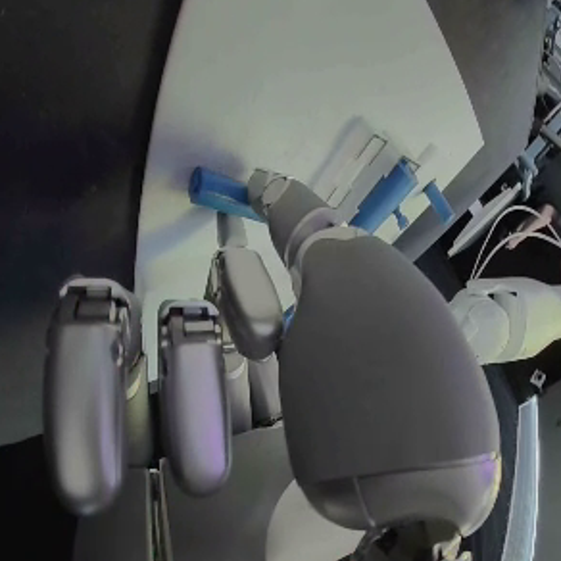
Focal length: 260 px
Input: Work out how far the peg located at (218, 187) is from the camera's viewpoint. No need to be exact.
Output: 11 cm
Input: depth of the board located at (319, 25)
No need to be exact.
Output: 9 cm
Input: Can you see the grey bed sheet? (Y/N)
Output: N
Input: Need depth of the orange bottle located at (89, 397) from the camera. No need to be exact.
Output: can't see any orange bottle
